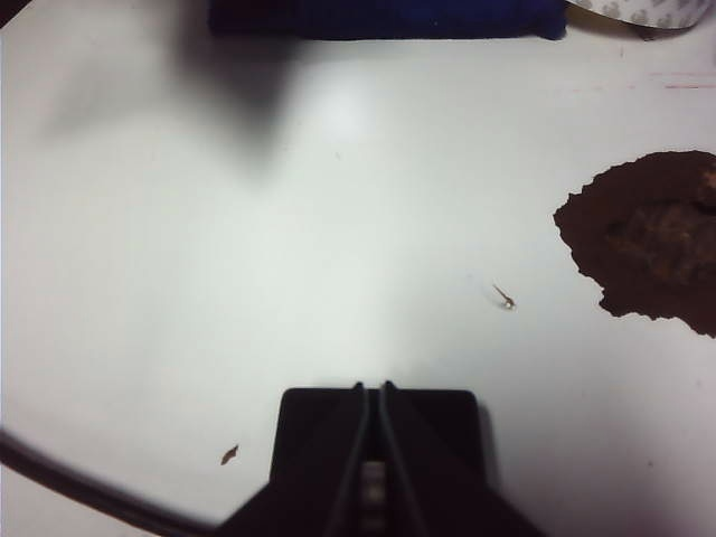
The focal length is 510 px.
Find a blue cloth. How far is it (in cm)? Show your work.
Pixel: (314, 19)
Endpoints: (209, 20), (564, 20)
Apparent size = 564 - 209 = 355 px
True size: about 19.3 cm
Distance from the camera = focal length * true size / apparent size = 510 * 19.3 / 355 = 27.7 cm
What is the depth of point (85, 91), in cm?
23.9
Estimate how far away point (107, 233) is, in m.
0.187
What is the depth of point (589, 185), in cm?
21.0
